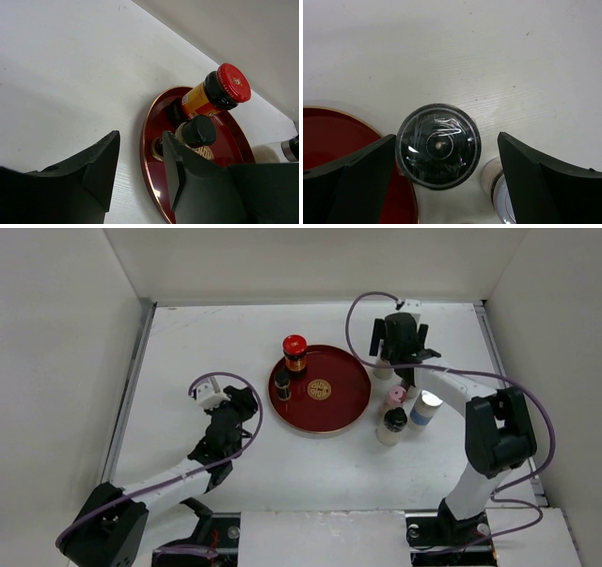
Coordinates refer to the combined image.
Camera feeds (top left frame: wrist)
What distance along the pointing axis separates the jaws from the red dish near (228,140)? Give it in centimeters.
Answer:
roughly 14.4 cm
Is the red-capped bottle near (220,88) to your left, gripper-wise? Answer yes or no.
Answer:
no
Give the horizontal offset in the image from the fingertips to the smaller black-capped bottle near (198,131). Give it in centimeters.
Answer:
6.8 cm to the right
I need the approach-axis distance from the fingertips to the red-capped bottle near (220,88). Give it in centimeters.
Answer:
roughly 11.0 cm
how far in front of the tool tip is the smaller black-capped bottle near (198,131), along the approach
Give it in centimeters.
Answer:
roughly 4.2 cm
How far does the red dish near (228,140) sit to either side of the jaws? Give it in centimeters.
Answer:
20.1 cm to the right
